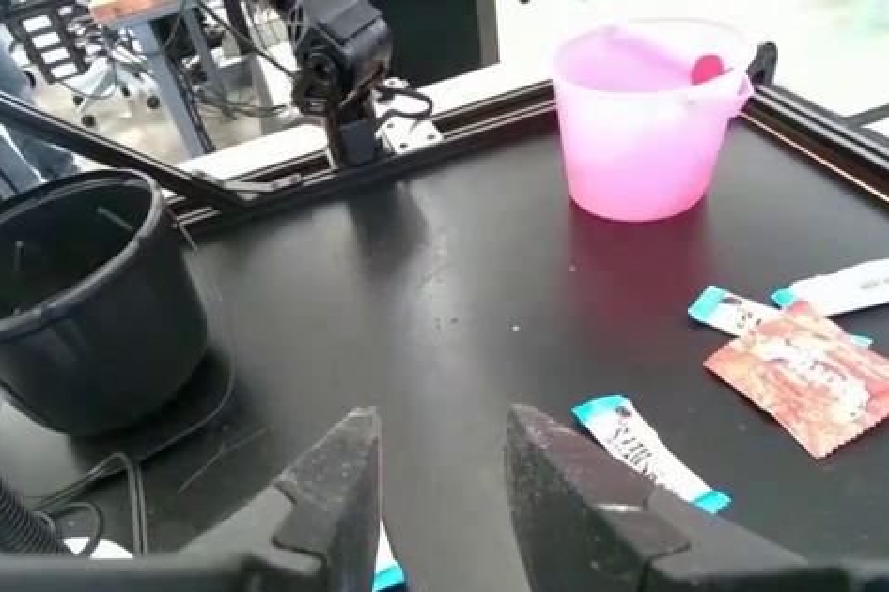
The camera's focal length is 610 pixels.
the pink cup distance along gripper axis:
360 millimetres.
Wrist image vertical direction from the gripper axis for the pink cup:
Up.
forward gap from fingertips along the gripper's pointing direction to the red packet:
220 millimetres.
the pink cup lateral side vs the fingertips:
Right.
